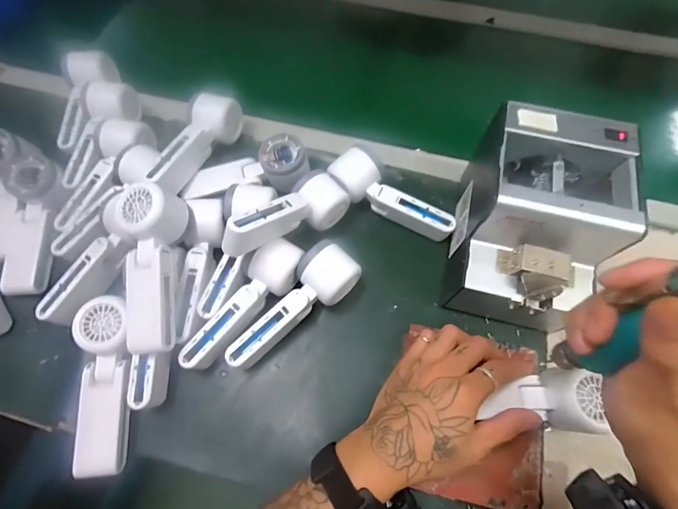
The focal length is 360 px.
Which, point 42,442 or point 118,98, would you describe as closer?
point 118,98

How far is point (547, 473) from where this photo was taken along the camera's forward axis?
0.349 metres

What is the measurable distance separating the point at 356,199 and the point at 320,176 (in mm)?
53

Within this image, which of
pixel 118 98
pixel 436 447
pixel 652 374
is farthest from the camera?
pixel 118 98

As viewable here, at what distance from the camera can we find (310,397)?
377 mm

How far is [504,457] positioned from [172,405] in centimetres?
32.6

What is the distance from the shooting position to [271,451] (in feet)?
1.169

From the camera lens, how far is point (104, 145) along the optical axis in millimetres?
445

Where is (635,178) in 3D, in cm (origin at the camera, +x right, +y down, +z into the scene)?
(26.3, -6.7, 31.6)

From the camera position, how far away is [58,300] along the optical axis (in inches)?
14.67

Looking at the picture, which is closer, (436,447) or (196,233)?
(436,447)

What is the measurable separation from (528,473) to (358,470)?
157 mm

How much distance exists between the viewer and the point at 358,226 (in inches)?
17.76

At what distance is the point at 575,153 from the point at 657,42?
1.405 ft

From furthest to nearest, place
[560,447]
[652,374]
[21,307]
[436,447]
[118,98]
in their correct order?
[118,98]
[21,307]
[560,447]
[436,447]
[652,374]

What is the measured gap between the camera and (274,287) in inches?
15.30

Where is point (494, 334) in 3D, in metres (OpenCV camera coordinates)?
(0.175, 0.091, 0.404)

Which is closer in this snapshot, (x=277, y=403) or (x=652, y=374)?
(x=652, y=374)

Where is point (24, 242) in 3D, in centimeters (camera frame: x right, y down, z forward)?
(-35.7, -1.4, 40.5)

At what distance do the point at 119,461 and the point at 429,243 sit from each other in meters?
0.399

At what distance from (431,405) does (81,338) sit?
1.080 feet

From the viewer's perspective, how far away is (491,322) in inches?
16.02

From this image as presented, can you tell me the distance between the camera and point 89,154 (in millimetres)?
450
